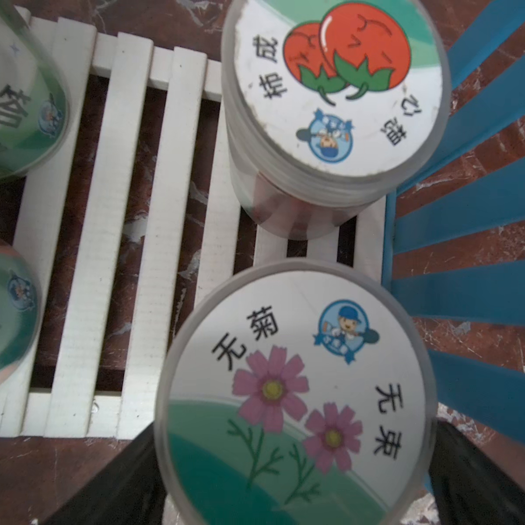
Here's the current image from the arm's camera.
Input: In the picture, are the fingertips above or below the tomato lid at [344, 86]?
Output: Below.
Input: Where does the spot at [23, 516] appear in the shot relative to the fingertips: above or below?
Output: Below.
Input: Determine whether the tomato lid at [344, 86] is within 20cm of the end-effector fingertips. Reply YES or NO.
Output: YES.
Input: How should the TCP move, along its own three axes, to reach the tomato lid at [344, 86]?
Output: Right by 0.015m, up by 0.094m and forward by 0.054m.
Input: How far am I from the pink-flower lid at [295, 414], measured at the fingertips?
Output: Around 0.016m.
